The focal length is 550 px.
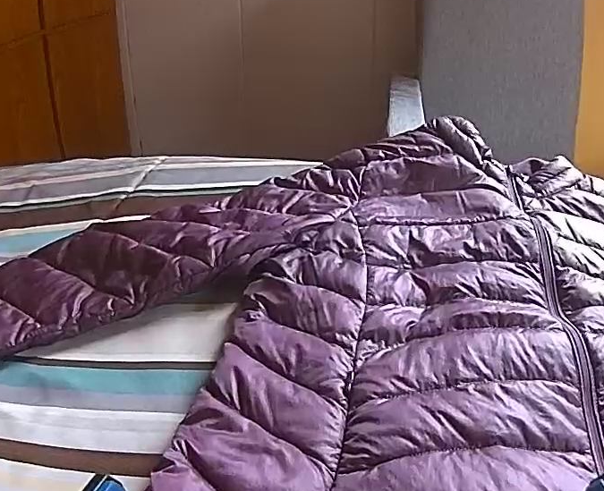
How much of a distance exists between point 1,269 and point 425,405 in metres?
0.385

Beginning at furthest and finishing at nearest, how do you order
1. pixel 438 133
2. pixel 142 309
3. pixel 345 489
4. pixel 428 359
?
pixel 438 133, pixel 142 309, pixel 428 359, pixel 345 489

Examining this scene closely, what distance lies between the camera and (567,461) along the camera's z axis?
233 millimetres

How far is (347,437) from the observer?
0.263 meters

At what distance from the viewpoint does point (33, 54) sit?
4.039ft

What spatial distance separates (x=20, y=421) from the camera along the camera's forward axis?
1.015 feet

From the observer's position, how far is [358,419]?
270 millimetres

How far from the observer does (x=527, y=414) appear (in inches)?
10.14

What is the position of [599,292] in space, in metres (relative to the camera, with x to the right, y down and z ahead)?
(0.218, 0.029, 0.365)

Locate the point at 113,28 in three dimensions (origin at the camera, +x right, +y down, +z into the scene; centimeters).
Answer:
(-59.8, -69.9, 158.2)

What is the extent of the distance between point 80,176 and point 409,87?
0.702 m

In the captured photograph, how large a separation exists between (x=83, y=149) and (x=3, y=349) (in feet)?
4.285

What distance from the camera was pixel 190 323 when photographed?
0.391 meters

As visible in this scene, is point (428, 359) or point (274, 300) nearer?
point (428, 359)

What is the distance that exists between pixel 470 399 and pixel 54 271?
0.345 metres

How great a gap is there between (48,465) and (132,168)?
1.506 feet

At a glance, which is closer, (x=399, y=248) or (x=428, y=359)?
(x=428, y=359)

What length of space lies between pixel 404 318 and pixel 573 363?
0.111 meters

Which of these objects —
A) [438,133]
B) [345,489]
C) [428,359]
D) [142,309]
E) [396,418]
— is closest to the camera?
[345,489]

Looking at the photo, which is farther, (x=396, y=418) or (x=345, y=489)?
(x=396, y=418)

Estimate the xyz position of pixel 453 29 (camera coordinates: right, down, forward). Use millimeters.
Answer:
(318, -484, 1122)

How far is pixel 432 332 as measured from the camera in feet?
1.090

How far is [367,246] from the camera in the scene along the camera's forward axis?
425 millimetres
